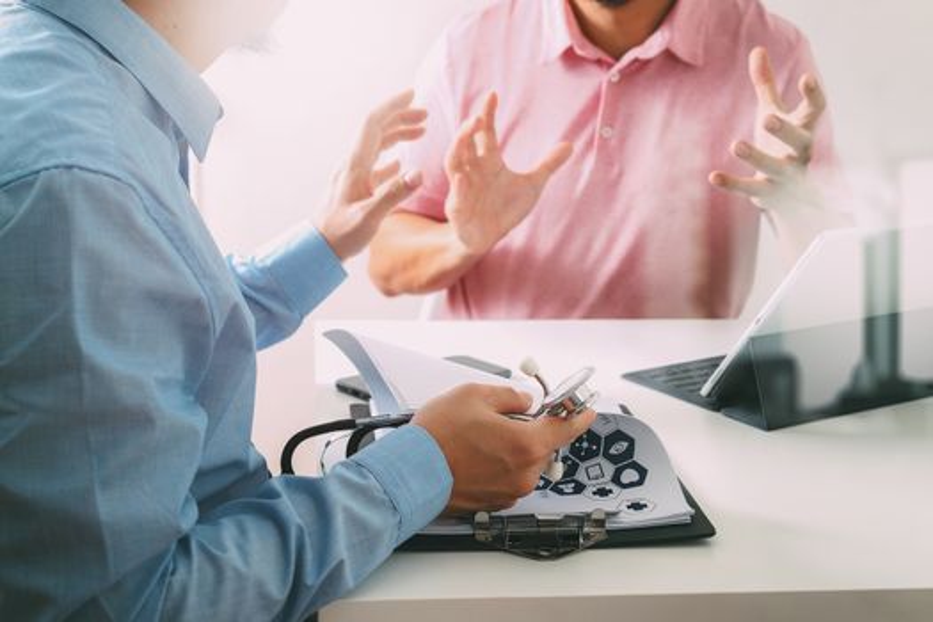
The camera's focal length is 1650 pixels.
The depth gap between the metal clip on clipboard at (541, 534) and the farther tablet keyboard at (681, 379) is 0.4 m.
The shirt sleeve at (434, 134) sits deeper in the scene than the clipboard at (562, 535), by 1.0 m.
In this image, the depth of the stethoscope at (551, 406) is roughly 1.3 m.
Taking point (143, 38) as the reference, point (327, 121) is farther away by 1.3 m.
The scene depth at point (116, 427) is 1.1 m.
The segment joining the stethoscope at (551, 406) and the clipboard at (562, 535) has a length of 0.1 m.
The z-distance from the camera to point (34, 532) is 1.1 m.
